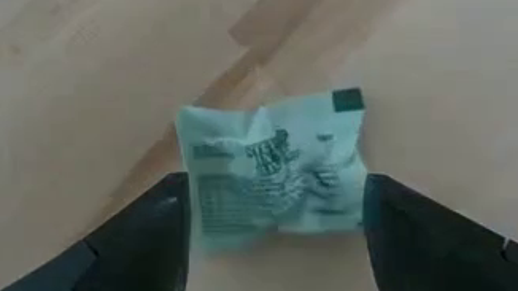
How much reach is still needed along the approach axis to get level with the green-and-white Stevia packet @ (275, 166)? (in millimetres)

Still 15mm.

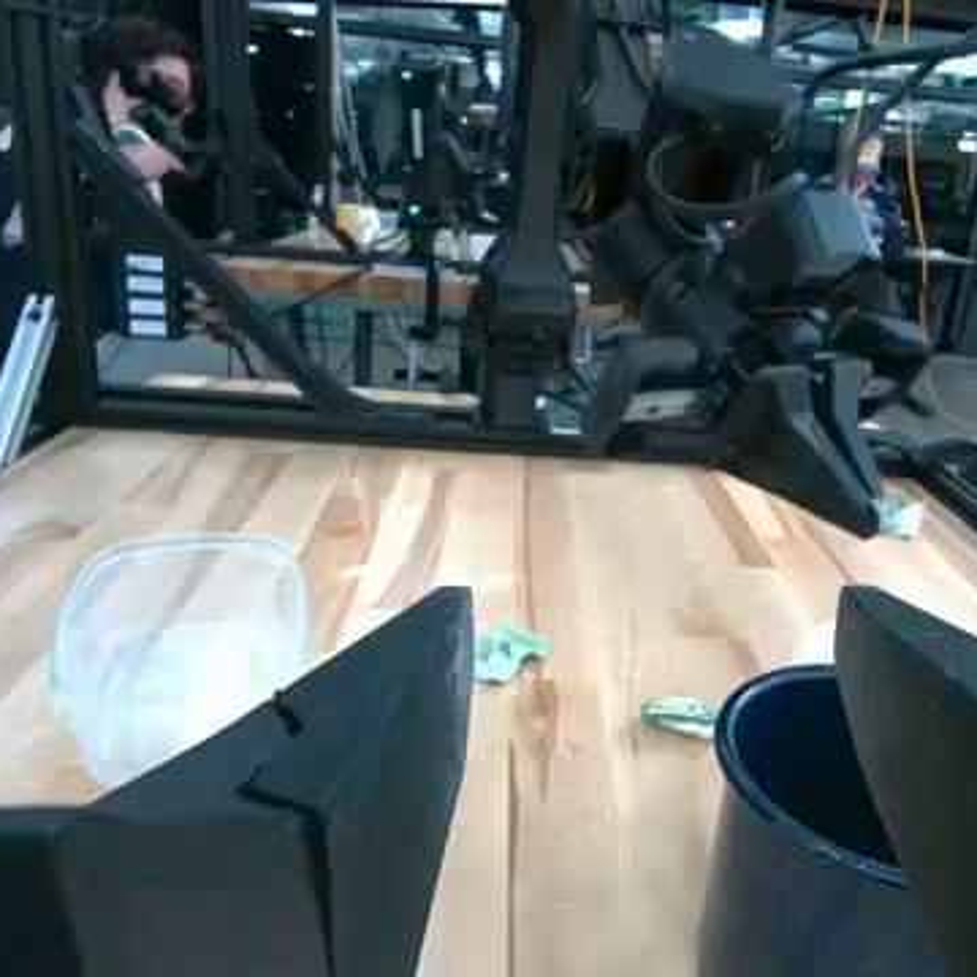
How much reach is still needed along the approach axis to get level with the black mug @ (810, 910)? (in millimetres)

Still 43mm.

